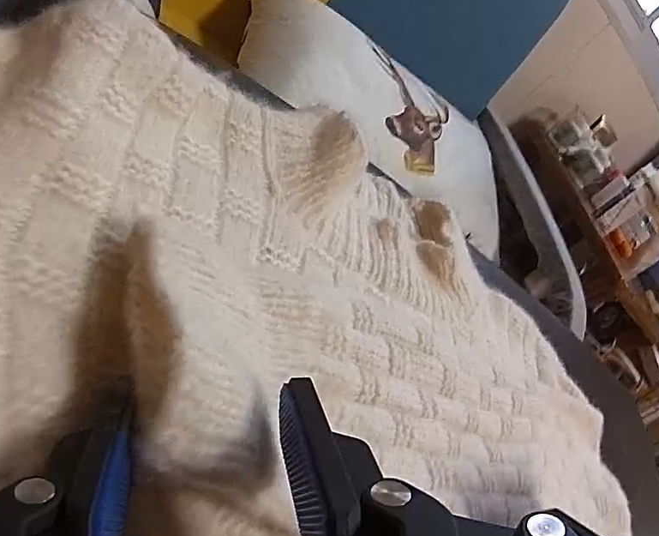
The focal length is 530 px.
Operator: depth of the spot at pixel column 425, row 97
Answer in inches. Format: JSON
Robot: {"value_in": 30.1}
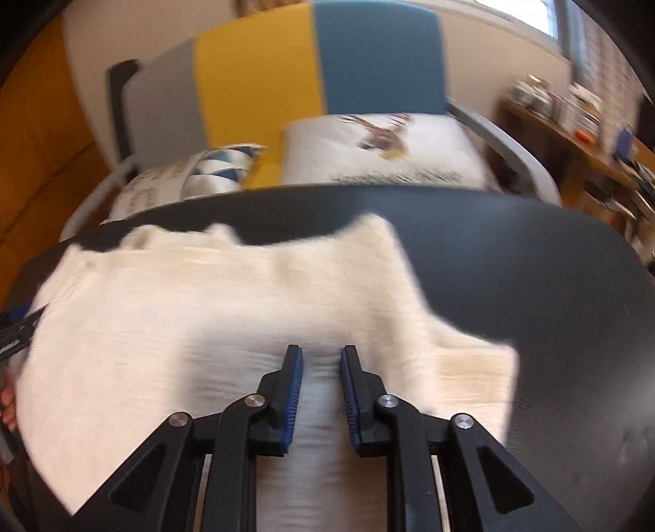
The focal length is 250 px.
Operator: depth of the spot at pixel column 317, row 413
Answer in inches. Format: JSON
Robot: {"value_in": 4.2}
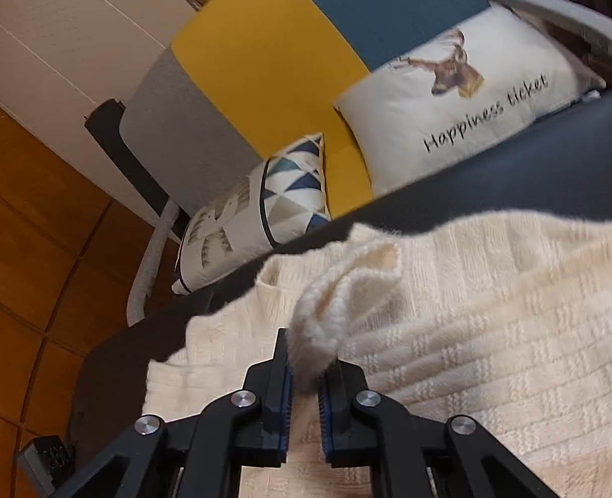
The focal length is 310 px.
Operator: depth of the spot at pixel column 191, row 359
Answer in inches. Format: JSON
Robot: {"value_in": 12.8}
